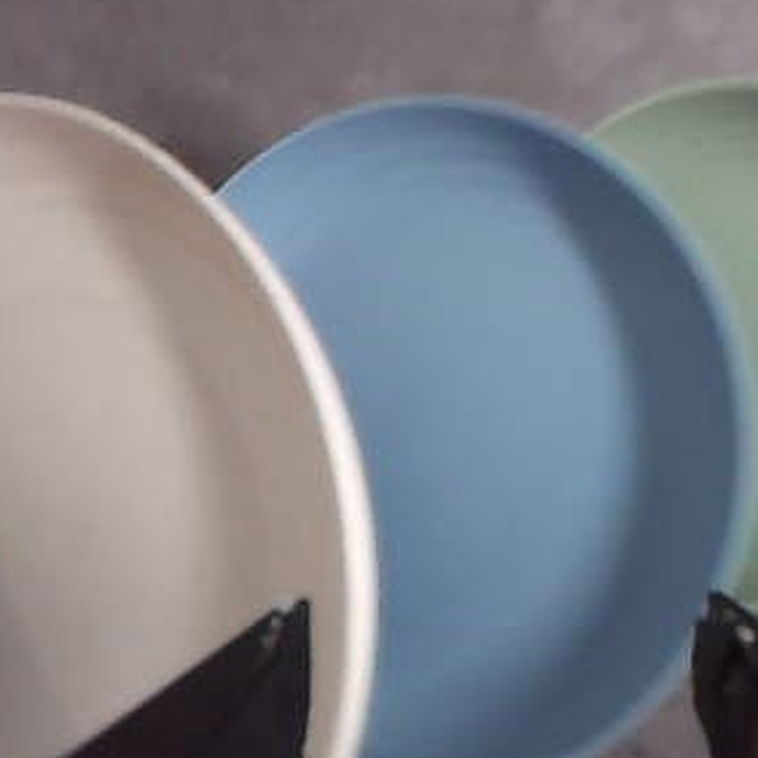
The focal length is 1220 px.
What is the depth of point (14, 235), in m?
0.285
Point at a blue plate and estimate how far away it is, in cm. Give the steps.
Location: (525, 329)
Edges: (443, 97), (591, 753)
Size in pixels = √((591 − 443)² + (753 − 97)²) = 672 px
True size ≈ 18.8 cm
Distance = focal length × true size / size in pixels = 1220 × 18.8 / 672 = 34.1 cm
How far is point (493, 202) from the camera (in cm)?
36.7
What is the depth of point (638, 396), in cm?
34.5
